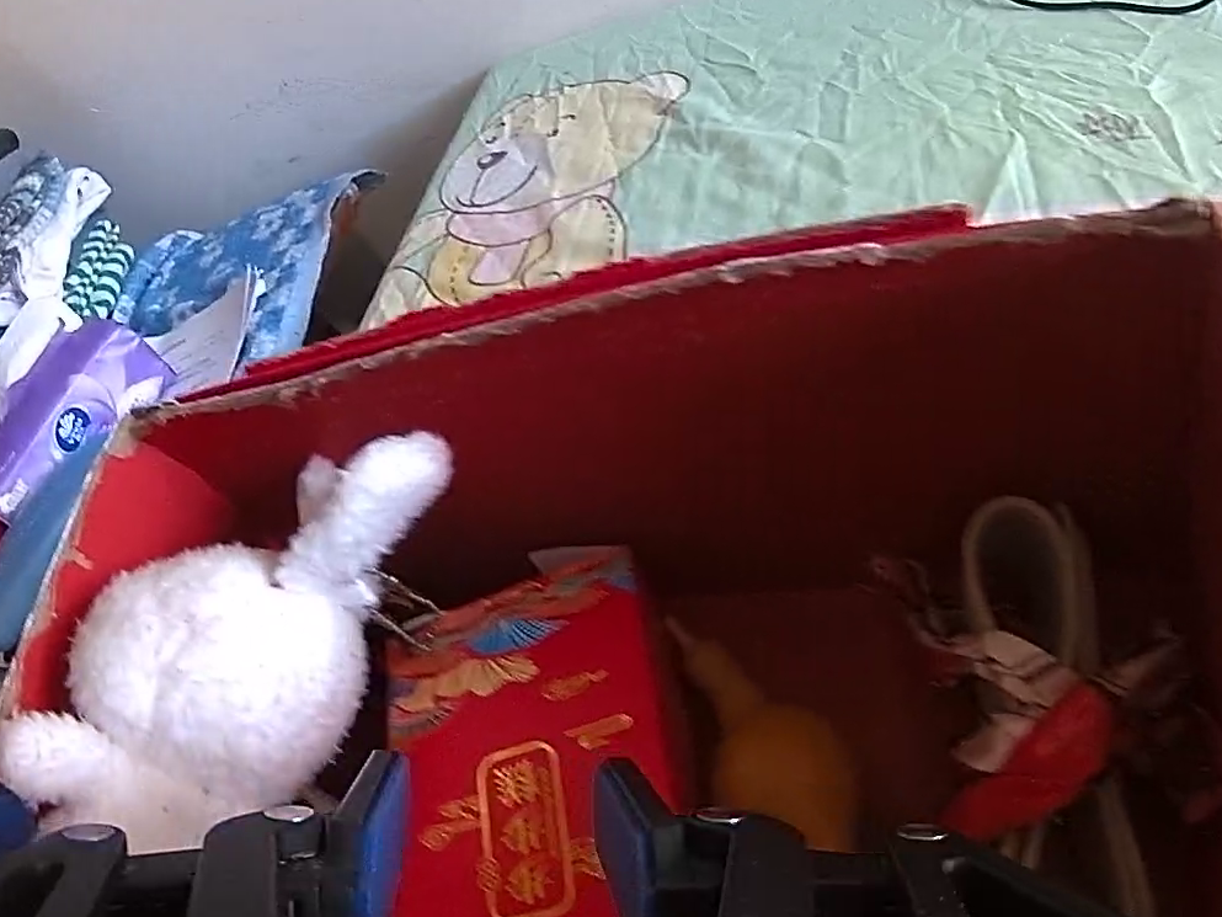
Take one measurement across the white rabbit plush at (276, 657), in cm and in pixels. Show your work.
Real size ≈ 6.6 cm
Endpoints: (151, 563), (353, 715)
Apparent size = sqrt((353 - 151)^2 + (715 - 563)^2) = 253 px
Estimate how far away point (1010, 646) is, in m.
0.178
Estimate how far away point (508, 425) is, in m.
0.229
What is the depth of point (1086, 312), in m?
0.151
